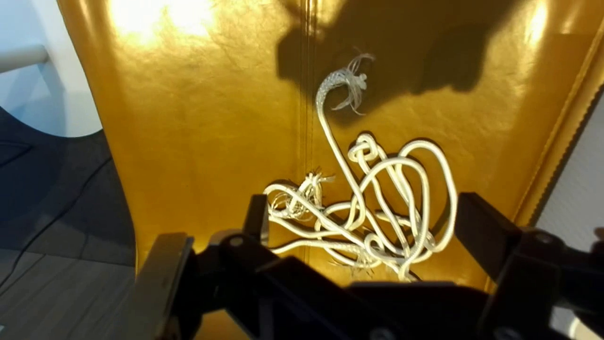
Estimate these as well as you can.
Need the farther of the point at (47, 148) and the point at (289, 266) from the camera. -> the point at (47, 148)
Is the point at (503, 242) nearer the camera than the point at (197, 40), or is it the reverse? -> the point at (503, 242)
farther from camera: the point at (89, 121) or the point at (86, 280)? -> the point at (86, 280)
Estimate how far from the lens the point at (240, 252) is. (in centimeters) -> approx. 10.9 cm
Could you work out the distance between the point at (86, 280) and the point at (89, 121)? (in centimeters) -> approx. 71.9 cm
